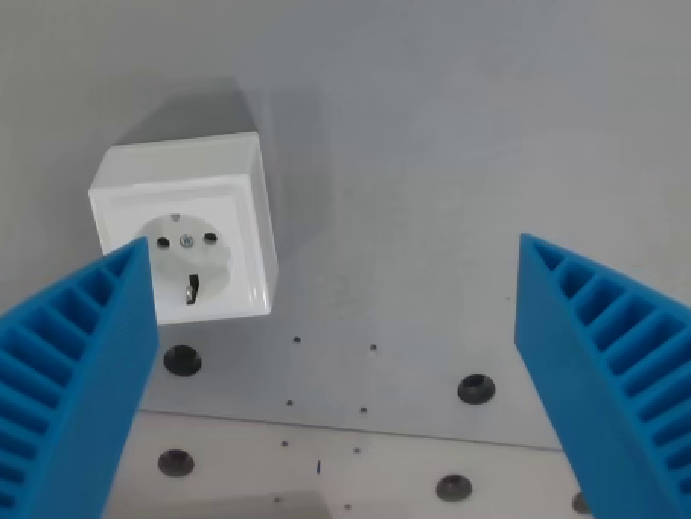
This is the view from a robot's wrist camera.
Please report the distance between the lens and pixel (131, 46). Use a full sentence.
Measured from the camera, pixel (131, 46) is 36.2 cm away.
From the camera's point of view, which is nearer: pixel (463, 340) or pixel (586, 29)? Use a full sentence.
Of pixel (463, 340) and pixel (586, 29), the shallower in depth is pixel (586, 29).
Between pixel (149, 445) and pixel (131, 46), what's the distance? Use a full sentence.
Taking depth into account, pixel (149, 445) and pixel (131, 46) are 19.8 cm apart.
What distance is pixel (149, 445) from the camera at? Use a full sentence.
The camera is separated from pixel (149, 445) by 45.3 cm.
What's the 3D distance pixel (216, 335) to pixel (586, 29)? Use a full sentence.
From pixel (216, 335) to pixel (586, 29) it is 20.8 cm.
